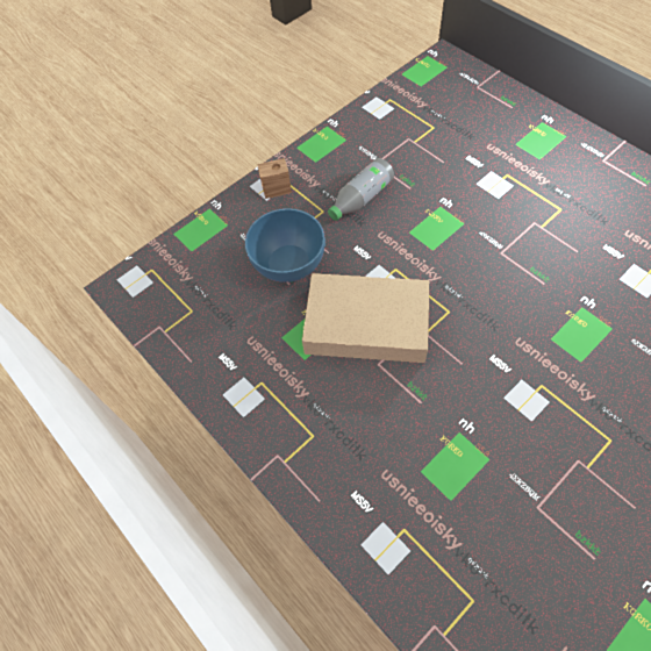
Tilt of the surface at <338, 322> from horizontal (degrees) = 0 deg
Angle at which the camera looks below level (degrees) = 61 deg
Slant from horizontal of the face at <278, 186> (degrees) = 90 deg
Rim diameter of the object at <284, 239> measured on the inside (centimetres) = 15.6 cm
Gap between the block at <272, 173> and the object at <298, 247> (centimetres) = 11.0 cm
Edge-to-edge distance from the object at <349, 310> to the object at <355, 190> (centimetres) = 16.5 cm
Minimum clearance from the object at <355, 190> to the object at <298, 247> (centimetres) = 6.1 cm
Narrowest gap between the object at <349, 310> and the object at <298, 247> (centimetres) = 0.7 cm
